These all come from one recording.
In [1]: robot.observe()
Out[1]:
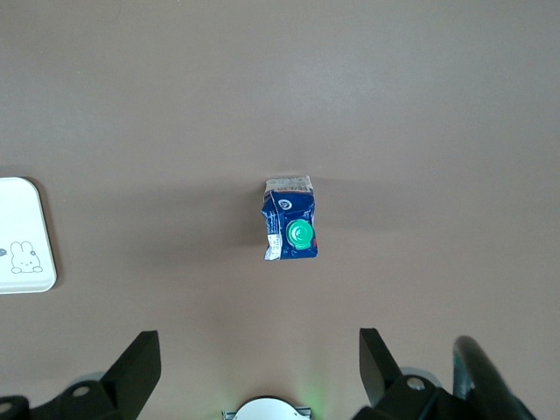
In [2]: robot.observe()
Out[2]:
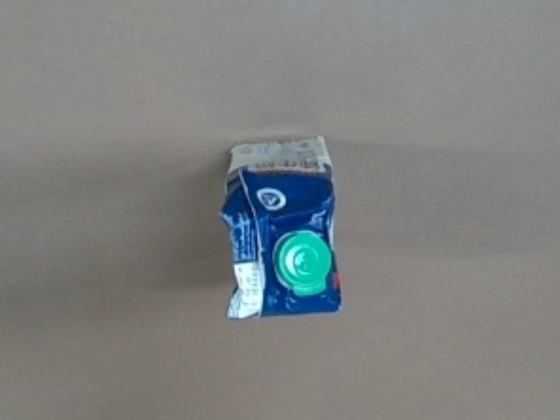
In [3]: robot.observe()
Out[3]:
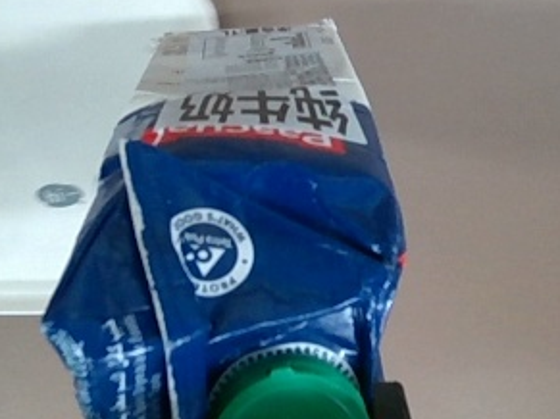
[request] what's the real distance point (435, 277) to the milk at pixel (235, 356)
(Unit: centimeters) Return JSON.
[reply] {"value_cm": 37.3}
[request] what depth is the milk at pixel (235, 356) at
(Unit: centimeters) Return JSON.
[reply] {"value_cm": 13.2}
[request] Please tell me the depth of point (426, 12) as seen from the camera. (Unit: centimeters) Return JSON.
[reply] {"value_cm": 40.9}
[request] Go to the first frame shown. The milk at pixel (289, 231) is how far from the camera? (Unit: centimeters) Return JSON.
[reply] {"value_cm": 40.6}
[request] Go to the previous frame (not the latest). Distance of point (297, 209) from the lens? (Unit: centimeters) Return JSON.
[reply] {"value_cm": 41.8}
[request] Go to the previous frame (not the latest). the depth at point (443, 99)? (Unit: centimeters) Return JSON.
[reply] {"value_cm": 58.9}
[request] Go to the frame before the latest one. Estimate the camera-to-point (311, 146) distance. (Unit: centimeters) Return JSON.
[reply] {"value_cm": 55.8}
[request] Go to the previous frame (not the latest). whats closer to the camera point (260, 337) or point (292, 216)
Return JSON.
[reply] {"value": "point (292, 216)"}
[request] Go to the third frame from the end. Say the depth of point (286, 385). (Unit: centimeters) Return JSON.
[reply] {"value_cm": 69.8}
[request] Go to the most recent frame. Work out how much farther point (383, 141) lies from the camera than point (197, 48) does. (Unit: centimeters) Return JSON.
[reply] {"value_cm": 18.5}
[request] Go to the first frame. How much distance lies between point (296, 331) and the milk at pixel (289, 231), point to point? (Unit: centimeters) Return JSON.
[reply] {"value_cm": 33.8}
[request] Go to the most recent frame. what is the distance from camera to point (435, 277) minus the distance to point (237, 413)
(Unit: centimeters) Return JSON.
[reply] {"value_cm": 36.0}
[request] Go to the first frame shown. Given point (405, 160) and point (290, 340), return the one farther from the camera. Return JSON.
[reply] {"value": "point (290, 340)"}
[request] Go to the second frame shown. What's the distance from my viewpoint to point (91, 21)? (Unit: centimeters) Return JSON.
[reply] {"value_cm": 57.4}
